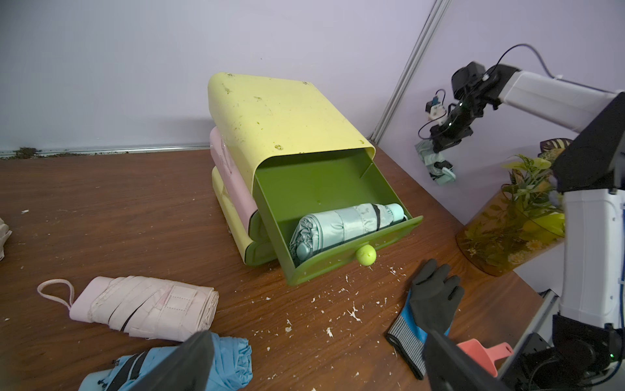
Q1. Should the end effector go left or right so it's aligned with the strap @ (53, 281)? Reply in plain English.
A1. Relative to my fingers, the strap @ (53, 281) is on my left.

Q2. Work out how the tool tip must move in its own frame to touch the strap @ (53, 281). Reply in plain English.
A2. In gripper coordinates, the offset from the fingertips to the strap @ (53, 281) is 34.9 cm left, 12.1 cm down and 16.1 cm forward.

